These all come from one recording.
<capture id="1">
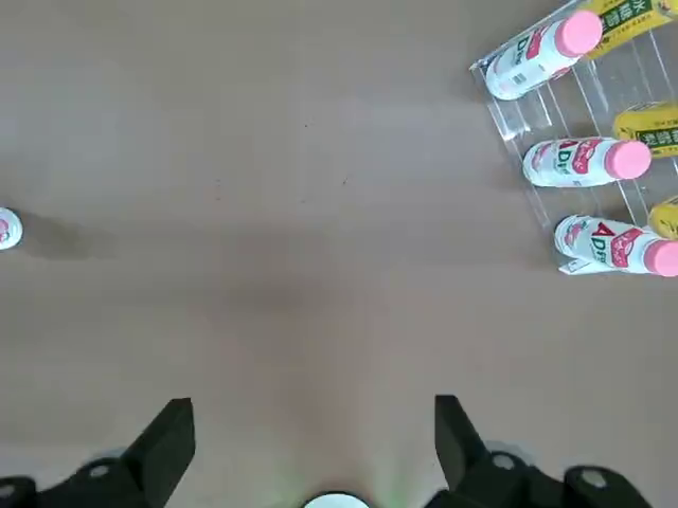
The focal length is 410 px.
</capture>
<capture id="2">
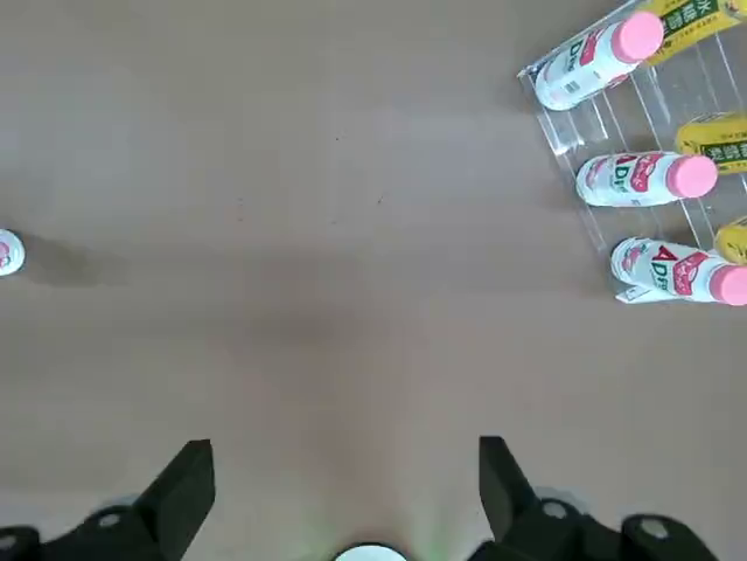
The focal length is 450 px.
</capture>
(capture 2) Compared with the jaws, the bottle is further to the right in the image.
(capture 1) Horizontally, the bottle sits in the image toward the right.
